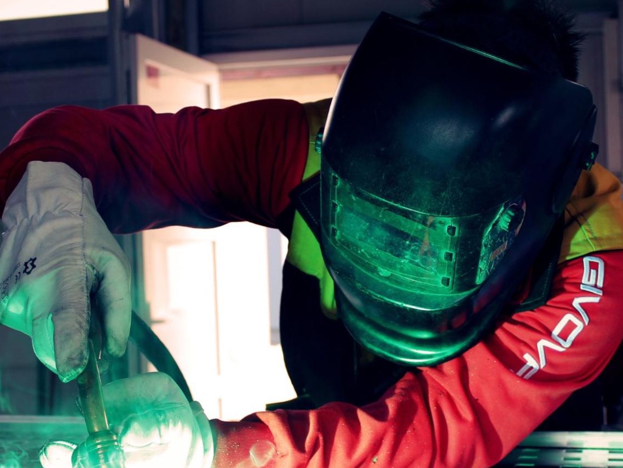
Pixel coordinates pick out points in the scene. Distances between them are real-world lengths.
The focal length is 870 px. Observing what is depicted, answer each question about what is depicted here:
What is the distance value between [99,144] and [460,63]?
0.55 meters

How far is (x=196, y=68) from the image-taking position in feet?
13.7

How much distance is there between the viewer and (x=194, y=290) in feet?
13.5

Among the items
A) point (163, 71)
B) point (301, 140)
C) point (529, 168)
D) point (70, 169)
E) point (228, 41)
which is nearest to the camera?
point (529, 168)

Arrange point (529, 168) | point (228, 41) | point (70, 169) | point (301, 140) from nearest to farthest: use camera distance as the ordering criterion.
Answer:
point (529, 168)
point (70, 169)
point (301, 140)
point (228, 41)

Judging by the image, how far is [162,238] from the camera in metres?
3.80

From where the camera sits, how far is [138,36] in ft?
11.6

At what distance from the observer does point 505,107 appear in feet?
2.65

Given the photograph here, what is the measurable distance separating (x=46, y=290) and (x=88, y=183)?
0.21 metres

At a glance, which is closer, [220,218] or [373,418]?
[373,418]

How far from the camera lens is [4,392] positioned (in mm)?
4142

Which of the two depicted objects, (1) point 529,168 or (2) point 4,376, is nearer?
(1) point 529,168

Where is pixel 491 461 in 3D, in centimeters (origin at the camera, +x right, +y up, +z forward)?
(20, -25, 93)

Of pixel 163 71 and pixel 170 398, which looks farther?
pixel 163 71

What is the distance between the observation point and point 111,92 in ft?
11.4

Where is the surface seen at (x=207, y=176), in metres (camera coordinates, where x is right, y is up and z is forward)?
(-0.15, 0.08, 1.28)

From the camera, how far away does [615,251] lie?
1.06 m

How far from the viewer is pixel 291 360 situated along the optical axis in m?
1.26

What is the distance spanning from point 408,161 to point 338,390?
0.53 m

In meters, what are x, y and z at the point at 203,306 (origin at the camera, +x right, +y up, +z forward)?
(-0.52, -0.35, 4.20)

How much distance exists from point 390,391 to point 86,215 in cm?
40

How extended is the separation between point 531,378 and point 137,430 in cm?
46

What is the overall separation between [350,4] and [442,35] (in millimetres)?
3649
